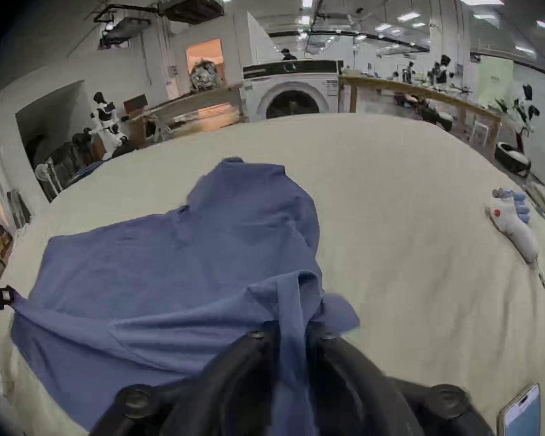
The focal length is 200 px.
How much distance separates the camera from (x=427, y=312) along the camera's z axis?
0.128 m

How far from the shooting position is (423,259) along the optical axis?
6.76 inches

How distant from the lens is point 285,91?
3.574ft

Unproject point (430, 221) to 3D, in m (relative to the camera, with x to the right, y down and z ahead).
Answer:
(0.214, 0.000, 0.212)

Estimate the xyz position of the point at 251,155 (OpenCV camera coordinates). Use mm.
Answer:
(-50, -146, 451)

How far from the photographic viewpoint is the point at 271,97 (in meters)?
1.126

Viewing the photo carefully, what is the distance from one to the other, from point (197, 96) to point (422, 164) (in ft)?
4.590

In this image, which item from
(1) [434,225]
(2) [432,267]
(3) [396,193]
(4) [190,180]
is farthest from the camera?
(4) [190,180]

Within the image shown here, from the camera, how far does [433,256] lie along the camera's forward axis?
17.1 cm

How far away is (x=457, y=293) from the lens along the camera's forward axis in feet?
0.426

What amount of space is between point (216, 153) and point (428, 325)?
21.91 inches

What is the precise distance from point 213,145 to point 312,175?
0.389 m

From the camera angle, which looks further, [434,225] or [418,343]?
[434,225]

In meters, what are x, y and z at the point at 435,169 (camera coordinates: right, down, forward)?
(0.341, -0.113, 0.318)

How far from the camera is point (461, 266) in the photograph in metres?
0.151

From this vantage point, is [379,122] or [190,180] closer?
[190,180]

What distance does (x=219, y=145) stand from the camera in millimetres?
563

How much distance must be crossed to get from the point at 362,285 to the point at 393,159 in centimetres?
32.2

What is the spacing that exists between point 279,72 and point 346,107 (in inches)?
19.69

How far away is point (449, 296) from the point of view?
0.131m

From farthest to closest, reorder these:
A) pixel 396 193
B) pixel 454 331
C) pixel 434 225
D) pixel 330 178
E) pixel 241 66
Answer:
1. pixel 241 66
2. pixel 330 178
3. pixel 396 193
4. pixel 434 225
5. pixel 454 331

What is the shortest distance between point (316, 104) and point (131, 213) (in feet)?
3.948

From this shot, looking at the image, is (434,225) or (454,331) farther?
(434,225)
